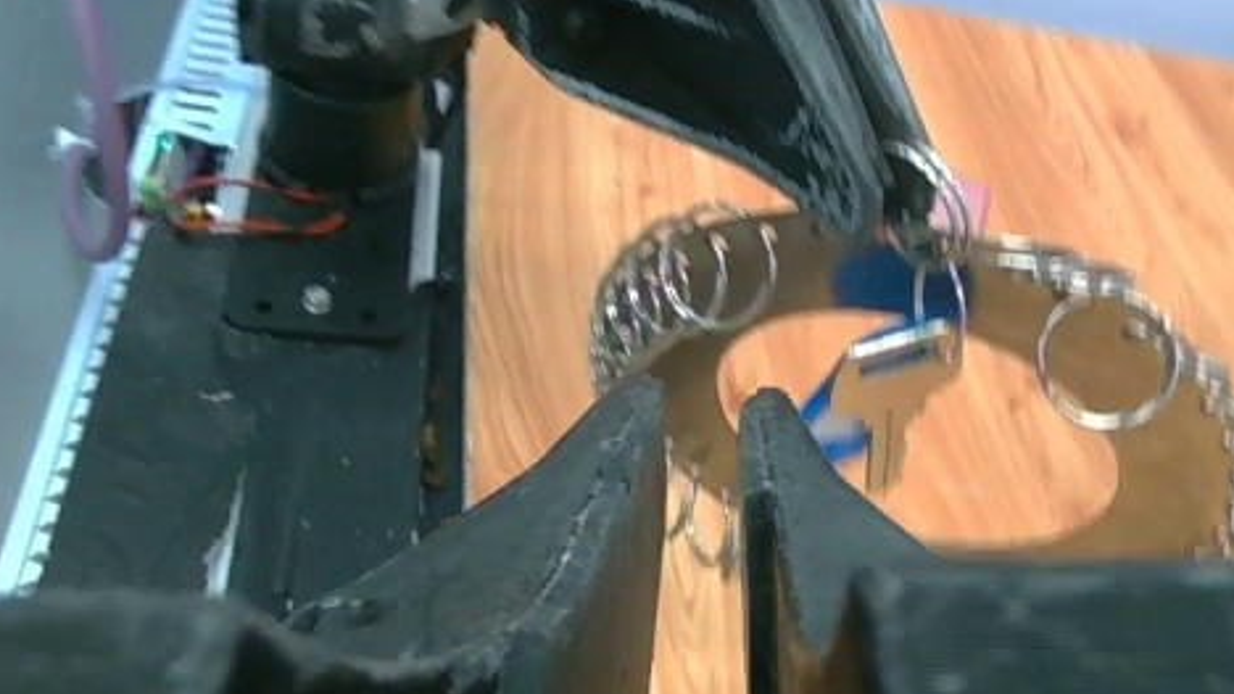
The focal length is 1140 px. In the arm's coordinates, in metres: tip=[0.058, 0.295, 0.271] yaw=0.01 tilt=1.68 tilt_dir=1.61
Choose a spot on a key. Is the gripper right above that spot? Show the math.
Key: pixel (900, 365)
Where the gripper would land: below the image
Gap right in the image ≈ 0.040 m
Gap up in the image ≈ 0.033 m
Image right, in the arm's axes = (cos(yaw), sin(yaw)) = (cos(0.01), sin(0.01)) = (1.000, 0.010)
Image up, in the arm's axes = (-sin(yaw), cos(yaw)) = (-0.010, 1.000)
Move = gap right * image right + gap up * image up = 0.040 * (1.000, 0.010) + 0.033 * (-0.010, 1.000) = (0.040, 0.033) m
New position = tip + move = (0.058, 0.295) + (0.040, 0.033) = (0.098, 0.328) m
Length of the move = sqrt(0.040^2 + 0.033^2) = 0.052 m
Lined up (within 0.02 m)? 0.052 >= 0.02, so no
